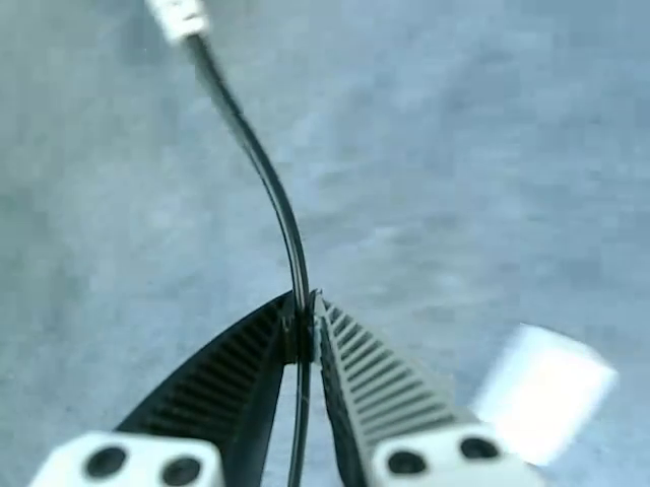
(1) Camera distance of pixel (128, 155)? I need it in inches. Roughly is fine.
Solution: about 6 inches
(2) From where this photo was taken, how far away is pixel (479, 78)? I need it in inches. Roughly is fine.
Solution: about 5 inches
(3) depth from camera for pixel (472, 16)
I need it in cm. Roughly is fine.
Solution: about 12 centimeters
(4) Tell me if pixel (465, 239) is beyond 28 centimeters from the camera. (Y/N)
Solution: N
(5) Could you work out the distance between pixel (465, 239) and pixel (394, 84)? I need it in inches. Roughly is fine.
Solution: about 2 inches
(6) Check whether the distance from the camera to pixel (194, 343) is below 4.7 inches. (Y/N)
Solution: N
